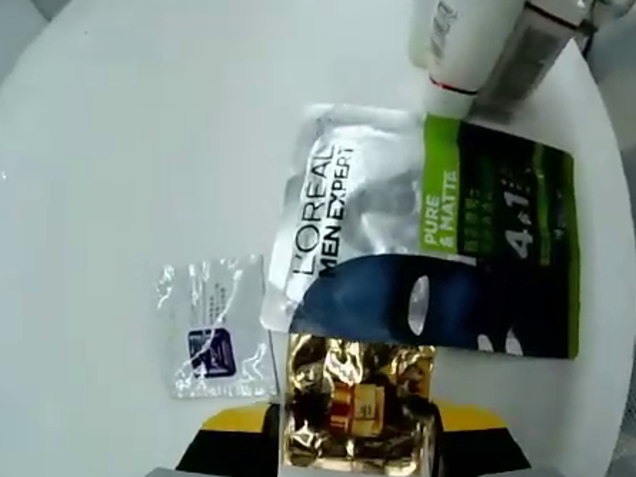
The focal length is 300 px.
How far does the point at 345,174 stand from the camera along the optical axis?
14.0 centimetres

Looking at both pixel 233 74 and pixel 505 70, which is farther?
pixel 233 74

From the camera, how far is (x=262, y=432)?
0.077 meters

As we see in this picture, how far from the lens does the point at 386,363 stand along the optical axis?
116 millimetres

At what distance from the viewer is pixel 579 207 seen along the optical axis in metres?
0.125

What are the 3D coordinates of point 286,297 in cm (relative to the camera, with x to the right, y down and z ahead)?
(-1.4, 2.5, 12.9)

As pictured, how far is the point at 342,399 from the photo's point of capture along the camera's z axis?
115 mm

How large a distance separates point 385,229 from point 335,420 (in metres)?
0.087

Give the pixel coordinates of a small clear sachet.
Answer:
[207, 324]

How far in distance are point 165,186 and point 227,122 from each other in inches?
1.97

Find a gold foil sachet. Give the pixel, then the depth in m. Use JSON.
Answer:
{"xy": [359, 403], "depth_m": 0.113}

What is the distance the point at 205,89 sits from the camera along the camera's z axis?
0.171 m

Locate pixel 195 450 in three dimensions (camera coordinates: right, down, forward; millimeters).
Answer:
(-38, 59, 66)

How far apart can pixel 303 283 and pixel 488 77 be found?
124 millimetres

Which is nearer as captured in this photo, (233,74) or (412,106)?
(412,106)

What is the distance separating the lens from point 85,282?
14.6 centimetres

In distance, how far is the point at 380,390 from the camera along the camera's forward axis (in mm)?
114

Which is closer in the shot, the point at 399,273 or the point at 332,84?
the point at 399,273

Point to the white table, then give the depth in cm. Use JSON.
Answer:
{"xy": [115, 139], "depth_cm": 17.3}

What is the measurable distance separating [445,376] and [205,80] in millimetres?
220
